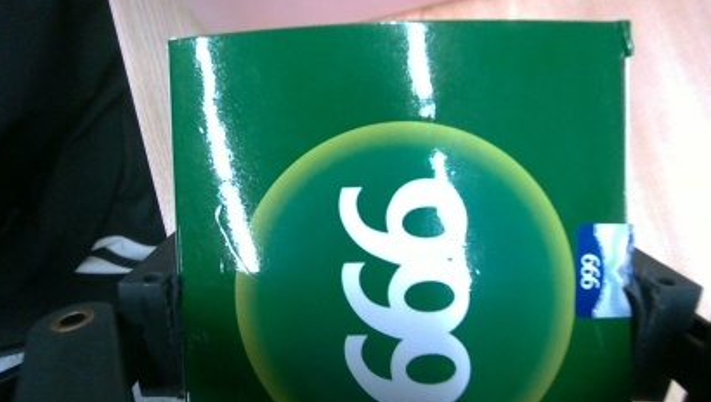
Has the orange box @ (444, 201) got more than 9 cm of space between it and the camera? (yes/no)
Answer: not in frame
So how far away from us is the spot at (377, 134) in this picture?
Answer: about 6.3 cm
